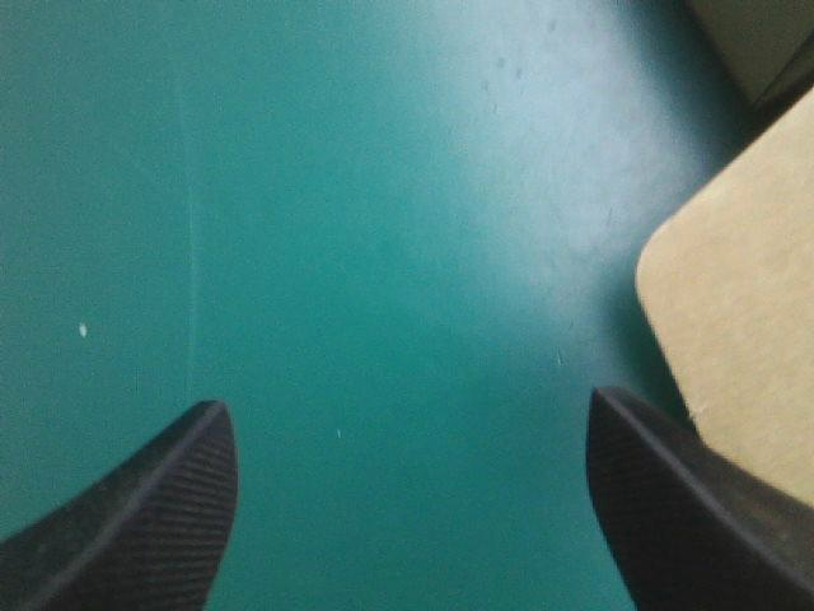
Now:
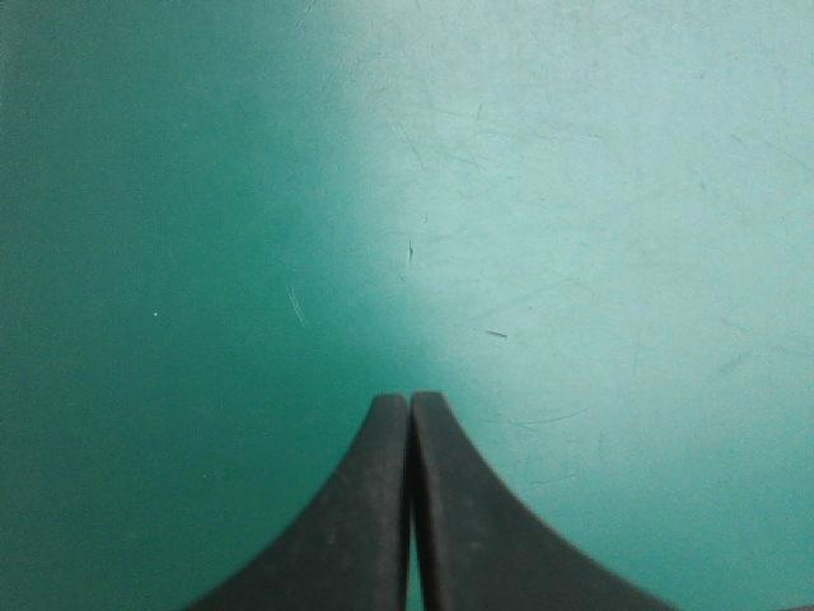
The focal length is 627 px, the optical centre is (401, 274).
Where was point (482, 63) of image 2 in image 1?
[611, 169]
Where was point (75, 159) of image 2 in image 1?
[264, 311]
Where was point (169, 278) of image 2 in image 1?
[351, 405]
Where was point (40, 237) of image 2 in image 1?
[245, 380]
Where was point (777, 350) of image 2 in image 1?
out of view
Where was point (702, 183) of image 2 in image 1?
out of view
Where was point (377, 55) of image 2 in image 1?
[507, 180]
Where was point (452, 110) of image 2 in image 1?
[586, 219]
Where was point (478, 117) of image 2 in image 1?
[614, 223]
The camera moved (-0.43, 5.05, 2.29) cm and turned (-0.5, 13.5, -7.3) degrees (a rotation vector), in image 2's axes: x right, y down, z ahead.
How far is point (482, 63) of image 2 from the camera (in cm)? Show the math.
Same point in image 1: (611, 169)
Lens distortion: small
With the camera's turn undone = (611, 169) rotated by (0.5, -13.5, 7.3) degrees = (468, 186)
Shift in y = 186 - 63 = 123 px
Pixels from centre = 186 - 274 = -88 px
Depth = (focal length × move down - pixels from centre × move ahead) / shift = (627 × 5.05 - (-88) × 2.29) / 123 = (3166.35 - (-201.52)) / 123 = 3367.87 / 123 = 27.4 cm
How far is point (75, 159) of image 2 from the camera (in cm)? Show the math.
Same point in image 1: (264, 311)
Lens distortion: small
With the camera's turn undone = (264, 311) rotated by (0.5, -13.5, 7.3) degrees = (94, 279)
Shift in y = 279 - 159 = 120 px
Pixels from centre = 279 - 274 = 5 px
Depth = (focal length × move down - pixels from centre × move ahead) / shift = (627 × 5.05 - 5 × 2.29) / 120 = (3166.35 - 11.45) / 120 = 3154.9 / 120 = 26.3 cm
